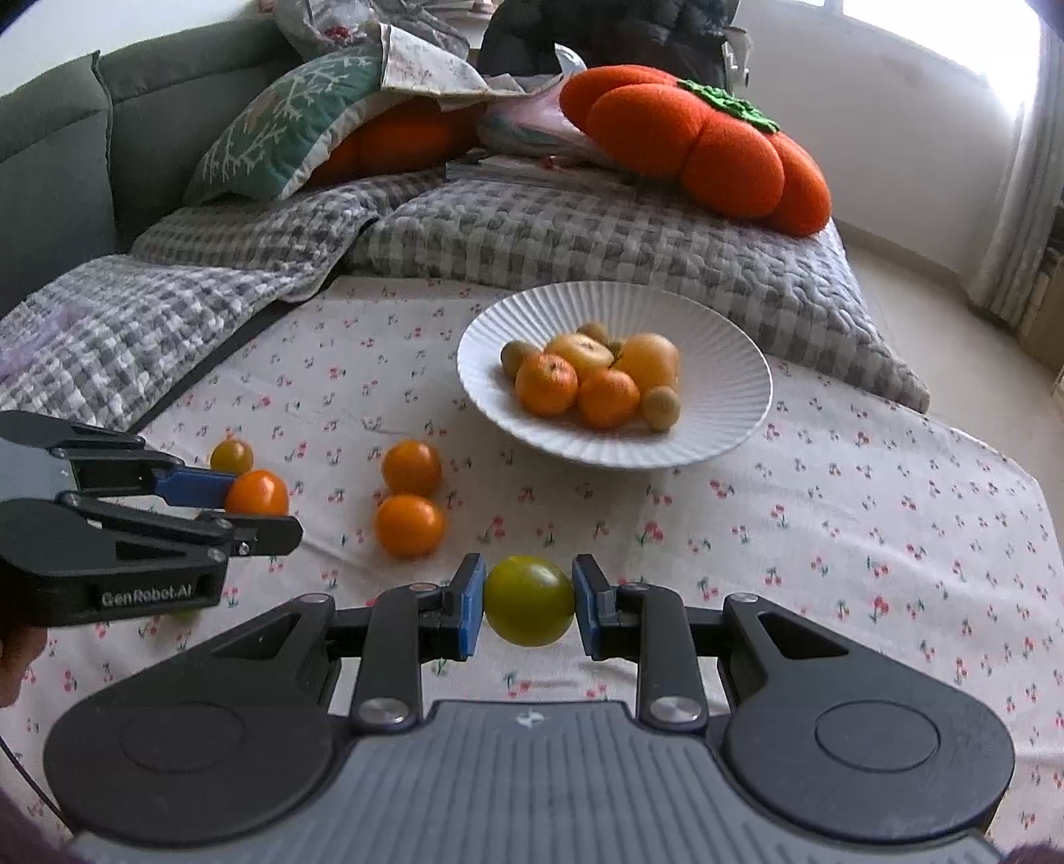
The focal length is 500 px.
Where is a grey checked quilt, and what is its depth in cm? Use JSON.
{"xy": [792, 292], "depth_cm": 38.2}
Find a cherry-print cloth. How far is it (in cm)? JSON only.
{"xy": [862, 514], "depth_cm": 28.0}
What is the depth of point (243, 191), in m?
0.511
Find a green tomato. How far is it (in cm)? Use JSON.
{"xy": [530, 604], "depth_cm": 12.6}
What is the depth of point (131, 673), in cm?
19.0
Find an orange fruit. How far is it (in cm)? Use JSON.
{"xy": [407, 523], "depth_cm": 24.9}
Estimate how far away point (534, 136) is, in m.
0.588
